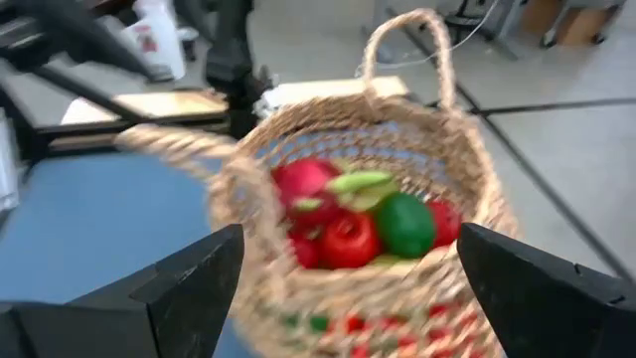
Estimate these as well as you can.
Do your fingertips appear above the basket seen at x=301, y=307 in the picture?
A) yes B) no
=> A
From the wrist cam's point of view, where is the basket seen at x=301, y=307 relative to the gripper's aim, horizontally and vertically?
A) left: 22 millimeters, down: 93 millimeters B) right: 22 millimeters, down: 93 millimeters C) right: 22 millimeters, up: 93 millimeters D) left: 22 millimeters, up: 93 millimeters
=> A
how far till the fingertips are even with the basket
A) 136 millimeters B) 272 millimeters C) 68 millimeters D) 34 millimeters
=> C
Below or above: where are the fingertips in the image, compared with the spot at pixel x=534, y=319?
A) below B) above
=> B
